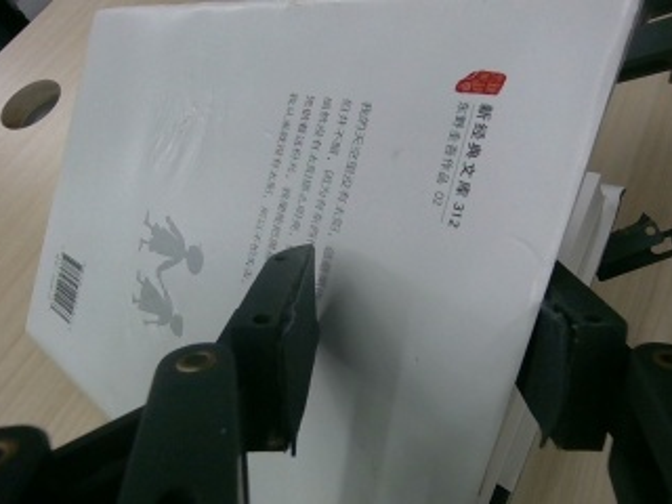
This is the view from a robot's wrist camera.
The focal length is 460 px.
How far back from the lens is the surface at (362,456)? 9.8 cm.
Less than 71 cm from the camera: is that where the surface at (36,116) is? Yes.
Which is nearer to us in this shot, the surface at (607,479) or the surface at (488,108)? The surface at (488,108).
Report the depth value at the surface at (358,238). 10.4 cm.
